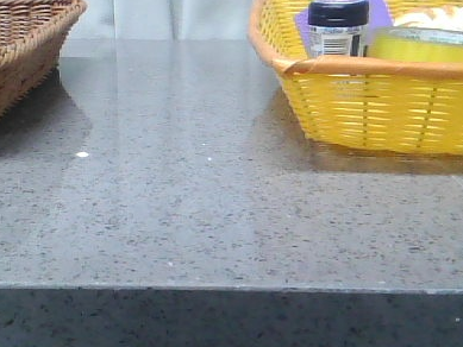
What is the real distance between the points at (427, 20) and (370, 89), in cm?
30.5
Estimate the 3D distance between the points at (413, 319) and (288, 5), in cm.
50.2
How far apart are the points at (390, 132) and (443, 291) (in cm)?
14.1
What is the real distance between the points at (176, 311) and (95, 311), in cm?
3.5
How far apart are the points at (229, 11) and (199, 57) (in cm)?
7.7
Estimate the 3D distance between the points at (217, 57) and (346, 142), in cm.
51.5
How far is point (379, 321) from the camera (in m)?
0.256
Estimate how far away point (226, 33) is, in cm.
84.3
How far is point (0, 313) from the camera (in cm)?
25.8
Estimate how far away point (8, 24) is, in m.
0.659
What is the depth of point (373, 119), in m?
0.355
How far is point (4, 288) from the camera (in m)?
0.254
